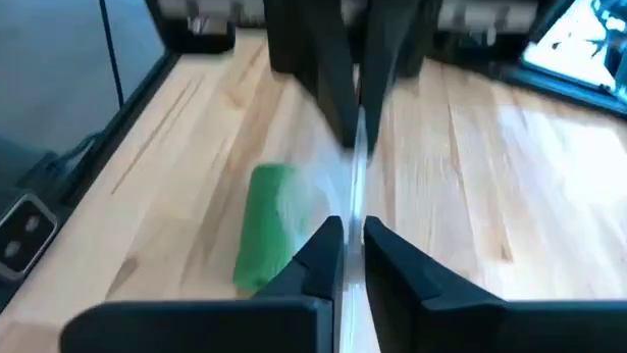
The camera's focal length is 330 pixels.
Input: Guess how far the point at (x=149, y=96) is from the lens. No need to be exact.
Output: 35 cm
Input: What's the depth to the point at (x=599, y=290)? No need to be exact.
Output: 34 cm
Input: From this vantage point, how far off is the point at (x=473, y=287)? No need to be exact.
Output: 6 cm
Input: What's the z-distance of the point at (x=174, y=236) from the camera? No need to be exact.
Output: 27 cm
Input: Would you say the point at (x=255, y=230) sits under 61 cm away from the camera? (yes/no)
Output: yes
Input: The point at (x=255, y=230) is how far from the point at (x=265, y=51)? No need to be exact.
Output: 28 cm
